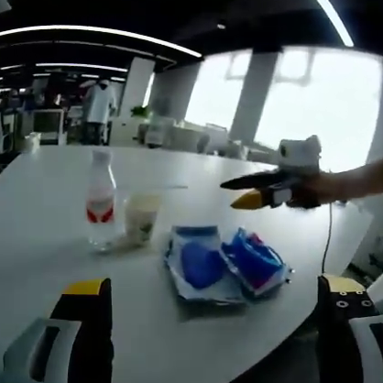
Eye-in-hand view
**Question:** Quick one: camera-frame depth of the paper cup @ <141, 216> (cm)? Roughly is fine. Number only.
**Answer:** 33

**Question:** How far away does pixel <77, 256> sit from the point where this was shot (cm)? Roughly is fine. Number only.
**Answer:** 29

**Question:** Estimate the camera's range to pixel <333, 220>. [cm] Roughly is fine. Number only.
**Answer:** 76

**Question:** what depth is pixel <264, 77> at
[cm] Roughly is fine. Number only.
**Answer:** 271

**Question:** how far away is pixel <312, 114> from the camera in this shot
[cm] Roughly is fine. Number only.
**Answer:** 214

